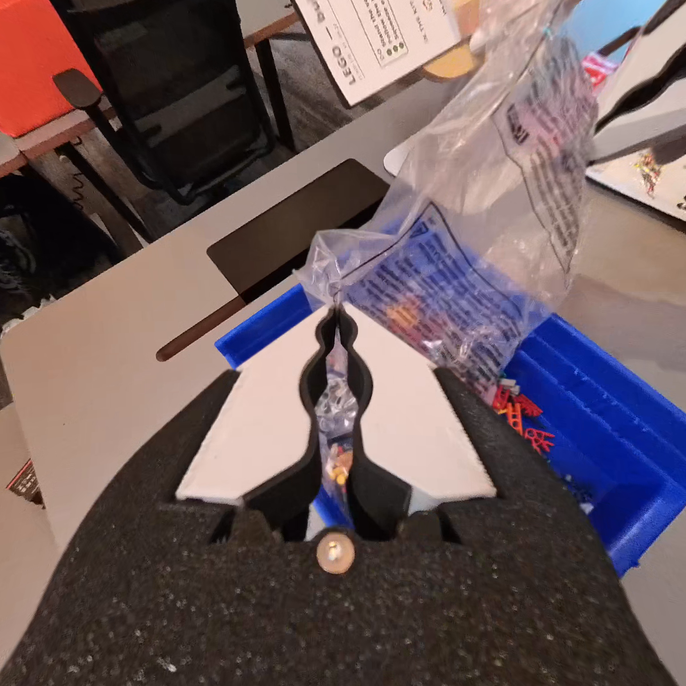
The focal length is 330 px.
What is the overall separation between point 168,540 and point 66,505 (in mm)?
372

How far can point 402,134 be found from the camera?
0.497m

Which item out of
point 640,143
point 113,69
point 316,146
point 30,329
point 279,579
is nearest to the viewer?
point 279,579

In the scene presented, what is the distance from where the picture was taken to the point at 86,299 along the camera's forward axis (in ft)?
1.400

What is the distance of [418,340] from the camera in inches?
5.98

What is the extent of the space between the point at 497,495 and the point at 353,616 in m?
0.035

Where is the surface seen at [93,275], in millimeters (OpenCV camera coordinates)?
(-1310, -357, 1730)

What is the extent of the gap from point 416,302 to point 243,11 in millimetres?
1856

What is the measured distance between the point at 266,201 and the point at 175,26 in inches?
32.14

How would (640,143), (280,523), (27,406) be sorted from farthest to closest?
(27,406) → (640,143) → (280,523)

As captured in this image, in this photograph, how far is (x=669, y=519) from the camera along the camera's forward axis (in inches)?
8.77

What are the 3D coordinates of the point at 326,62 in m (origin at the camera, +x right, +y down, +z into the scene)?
(-0.012, -0.207, 0.243)

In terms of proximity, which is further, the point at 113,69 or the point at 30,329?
the point at 113,69

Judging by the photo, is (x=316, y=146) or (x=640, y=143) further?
(x=316, y=146)

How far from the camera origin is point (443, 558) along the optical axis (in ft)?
0.166

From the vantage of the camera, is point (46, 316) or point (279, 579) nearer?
point (279, 579)

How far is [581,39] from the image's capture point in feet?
1.799

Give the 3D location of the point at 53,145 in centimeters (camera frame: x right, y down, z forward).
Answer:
(-98.7, -67.8, 112.4)

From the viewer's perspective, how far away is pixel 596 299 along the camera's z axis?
351 millimetres

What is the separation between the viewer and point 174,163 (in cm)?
117.3

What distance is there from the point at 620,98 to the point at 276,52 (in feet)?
10.620

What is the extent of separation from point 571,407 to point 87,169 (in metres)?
2.001

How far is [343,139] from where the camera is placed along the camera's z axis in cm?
50.7
